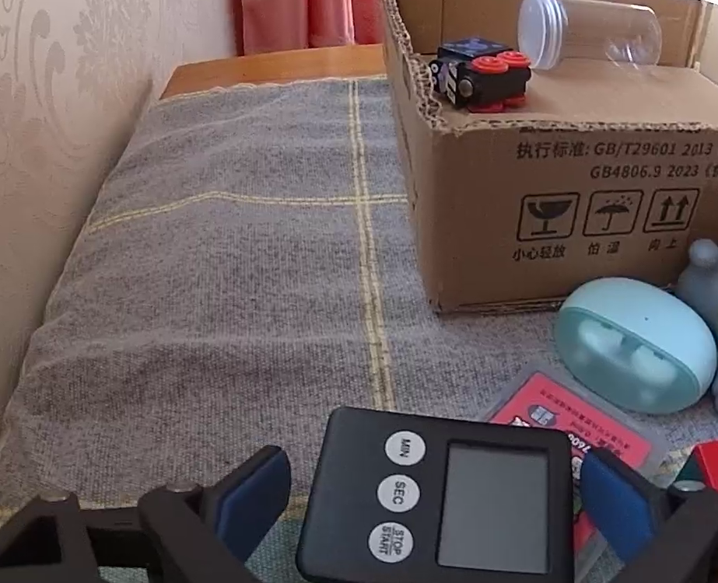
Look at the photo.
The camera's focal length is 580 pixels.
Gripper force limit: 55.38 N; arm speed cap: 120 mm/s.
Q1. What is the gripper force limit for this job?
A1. 55.38 N

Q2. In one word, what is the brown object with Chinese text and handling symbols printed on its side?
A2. Box

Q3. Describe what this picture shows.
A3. A gripper is positioned over a surface covered with a grey cloth with yellow stripes, where several small items lie near a cardboard box that has a toy vehicle and a clear container on it.

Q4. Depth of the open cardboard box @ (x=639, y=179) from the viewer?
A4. 17.4 centimetres.

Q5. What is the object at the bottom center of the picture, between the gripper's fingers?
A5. It is a black digital timer with three round buttons and a blank screen.

